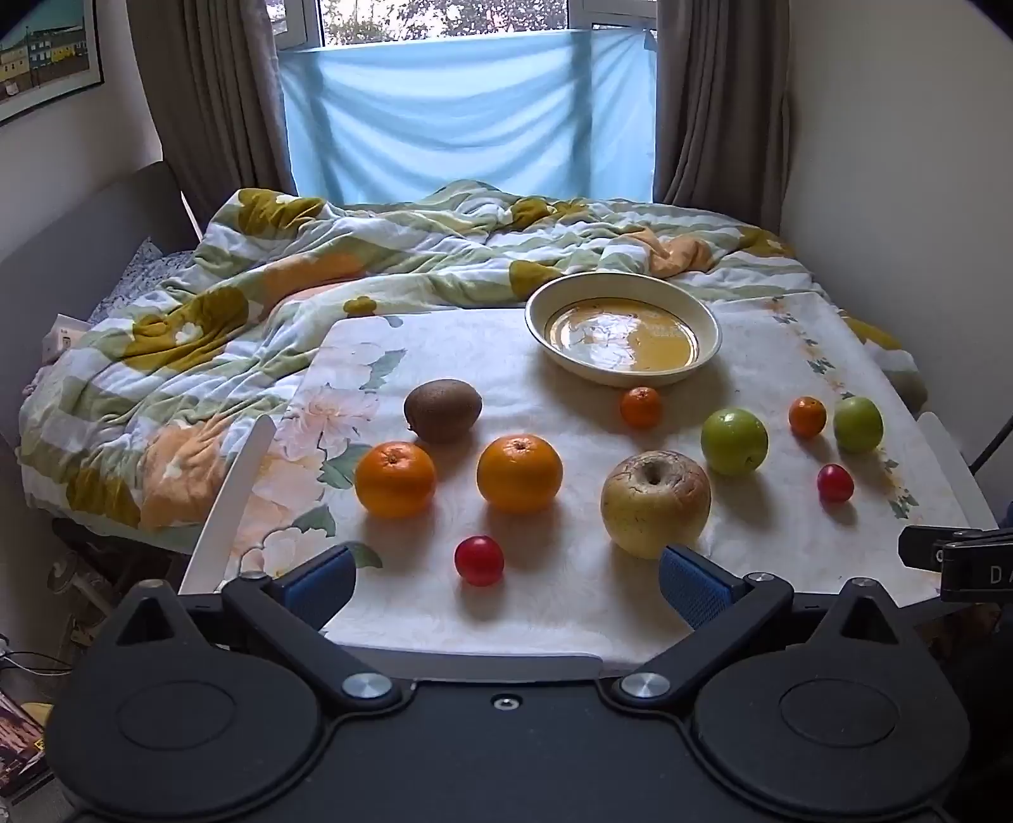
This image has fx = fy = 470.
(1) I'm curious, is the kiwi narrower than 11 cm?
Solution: Yes
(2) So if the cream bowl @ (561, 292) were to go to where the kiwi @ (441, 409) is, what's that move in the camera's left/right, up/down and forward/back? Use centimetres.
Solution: 11.1 cm left, 14.1 cm down, 14.0 cm back
